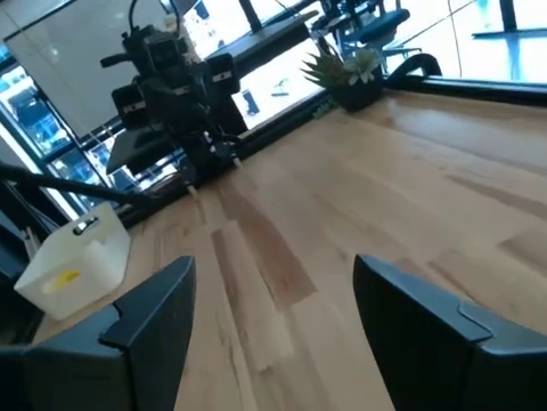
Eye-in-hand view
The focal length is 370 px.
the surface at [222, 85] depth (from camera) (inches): 24
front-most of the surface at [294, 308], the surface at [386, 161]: surface at [294, 308]
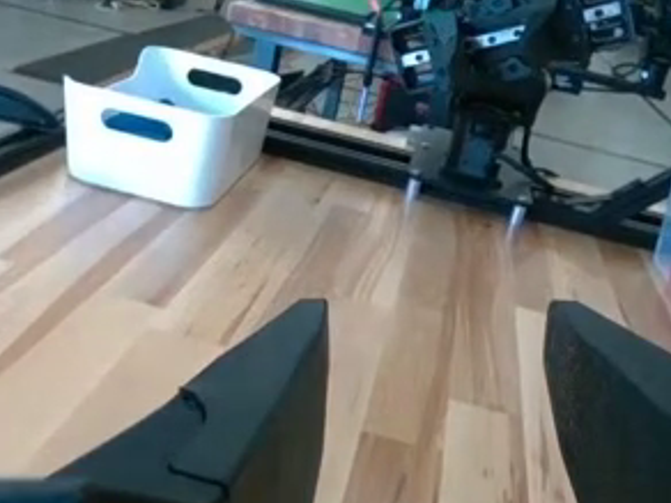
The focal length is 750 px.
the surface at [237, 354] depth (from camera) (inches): 3
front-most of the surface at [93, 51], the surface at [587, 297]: surface at [587, 297]
